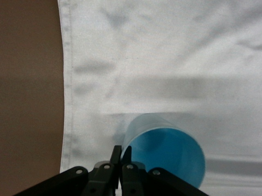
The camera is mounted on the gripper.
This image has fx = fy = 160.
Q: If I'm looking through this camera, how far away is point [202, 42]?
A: Roughly 20.4 cm
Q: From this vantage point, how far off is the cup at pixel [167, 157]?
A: Roughly 19.6 cm
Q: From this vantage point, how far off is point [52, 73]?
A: Roughly 20.0 cm
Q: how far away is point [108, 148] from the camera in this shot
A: Roughly 20.8 cm
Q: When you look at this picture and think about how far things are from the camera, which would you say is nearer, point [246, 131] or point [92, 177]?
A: Point [92, 177]
